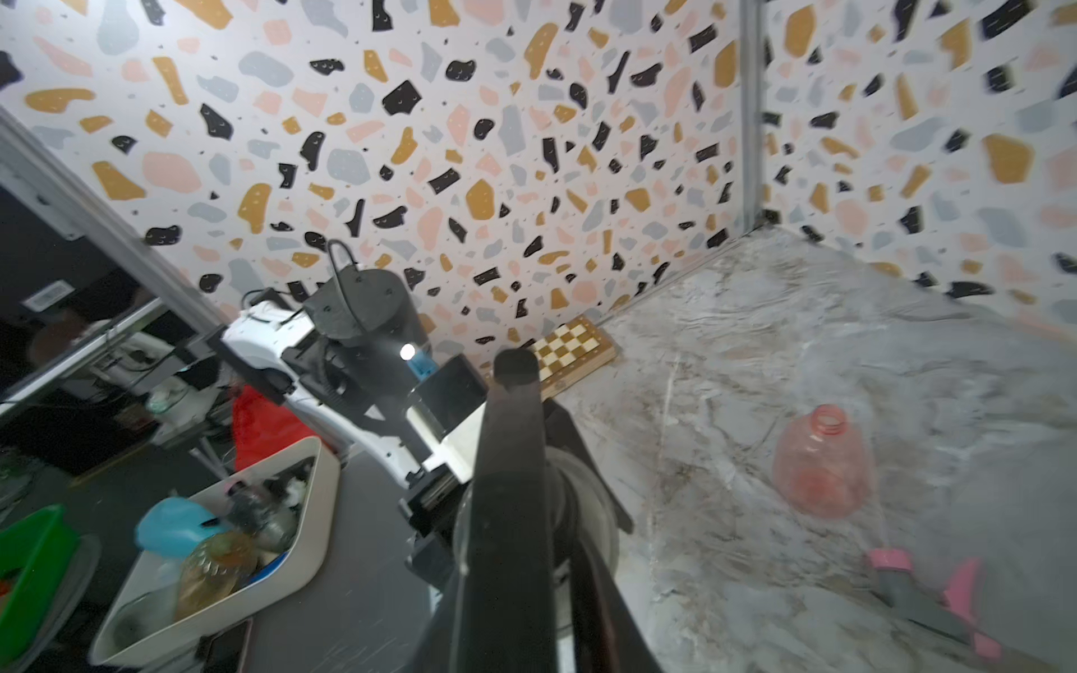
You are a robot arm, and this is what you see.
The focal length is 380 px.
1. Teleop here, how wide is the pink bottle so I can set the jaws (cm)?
10.9 cm
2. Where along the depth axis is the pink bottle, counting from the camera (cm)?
39.5 cm
